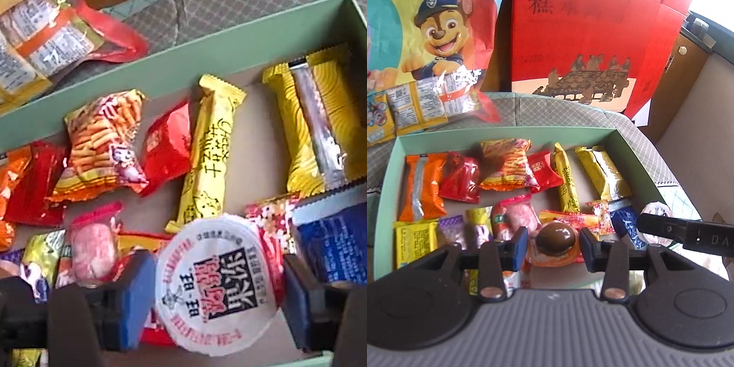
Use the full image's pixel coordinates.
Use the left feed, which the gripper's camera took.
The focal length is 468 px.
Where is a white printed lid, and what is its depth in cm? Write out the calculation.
Location: (219, 289)
Opposite edges: (216, 357), (220, 214)
Apparent span = sqrt((220 - 216)**2 + (357 - 214)**2) = 143 px
Actual span ~ 4.4 cm
Depth = focal length * actual span / apparent span = 468 * 4.4 / 143 = 14.4 cm
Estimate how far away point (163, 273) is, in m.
0.142
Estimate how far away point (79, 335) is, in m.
0.072
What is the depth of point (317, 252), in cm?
24.8
